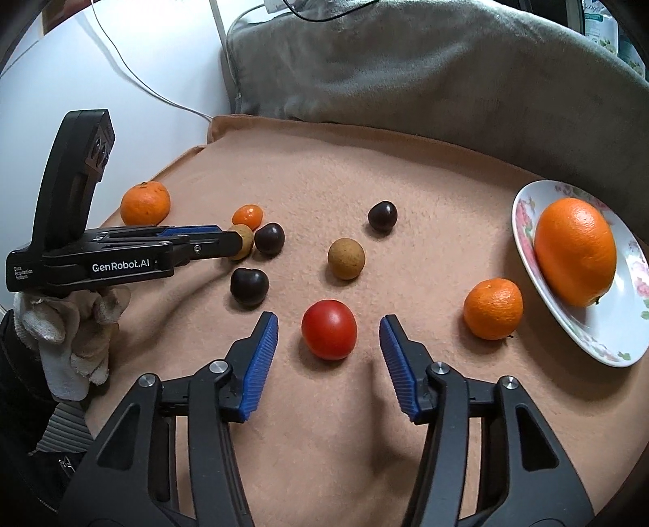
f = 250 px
* **closer one (the point at (432, 271), the point at (455, 313)):** The point at (455, 313).
* **measured distance the point at (455, 313) to the point at (467, 373):** 4 centimetres.
* **relative depth the point at (455, 251) wrt the point at (467, 373):** 6 centimetres.
* **distance camera to the point at (389, 425):** 10 centimetres.
* **depth at the point at (266, 208):** 24 centimetres.
* **the point at (172, 172) z distance from camera:** 35 centimetres.
